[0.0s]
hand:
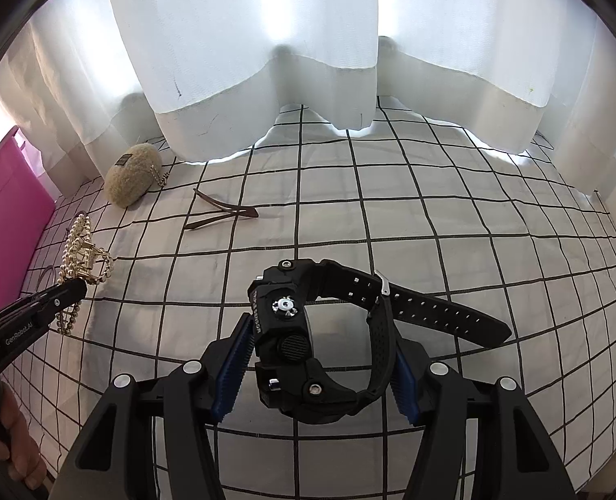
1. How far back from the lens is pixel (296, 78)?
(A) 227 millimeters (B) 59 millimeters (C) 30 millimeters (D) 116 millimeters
(A) 227 millimeters
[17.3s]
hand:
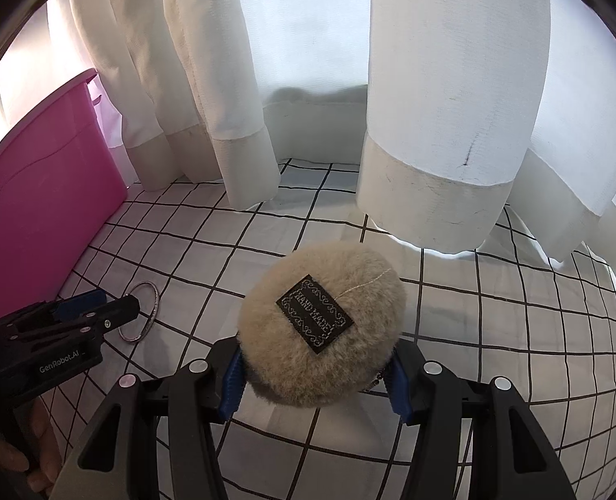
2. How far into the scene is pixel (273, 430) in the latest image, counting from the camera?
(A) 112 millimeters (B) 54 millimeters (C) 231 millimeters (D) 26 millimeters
(A) 112 millimeters
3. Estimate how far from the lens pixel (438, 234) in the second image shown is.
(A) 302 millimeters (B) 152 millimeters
(B) 152 millimeters
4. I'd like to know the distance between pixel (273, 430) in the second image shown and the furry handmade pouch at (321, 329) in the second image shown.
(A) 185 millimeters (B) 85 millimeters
(B) 85 millimeters
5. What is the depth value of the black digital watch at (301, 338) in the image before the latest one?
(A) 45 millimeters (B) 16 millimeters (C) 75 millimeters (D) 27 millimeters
(C) 75 millimeters
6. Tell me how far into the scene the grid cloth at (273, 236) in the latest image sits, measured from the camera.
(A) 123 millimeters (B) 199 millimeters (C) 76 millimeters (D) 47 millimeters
(B) 199 millimeters
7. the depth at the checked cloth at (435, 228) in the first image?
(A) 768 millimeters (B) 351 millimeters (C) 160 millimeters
(C) 160 millimeters
